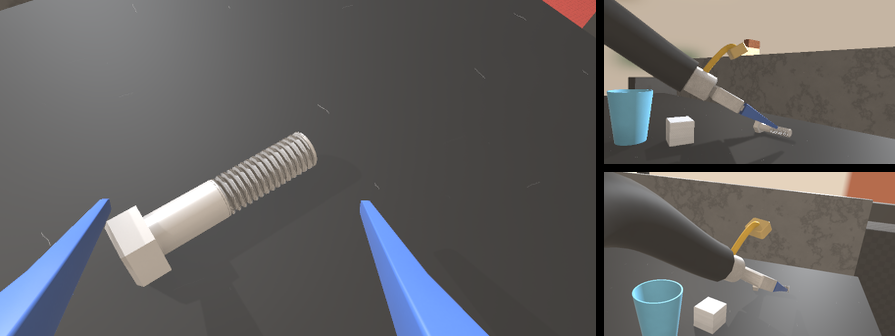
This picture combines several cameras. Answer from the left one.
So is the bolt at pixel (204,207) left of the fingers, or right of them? Left.
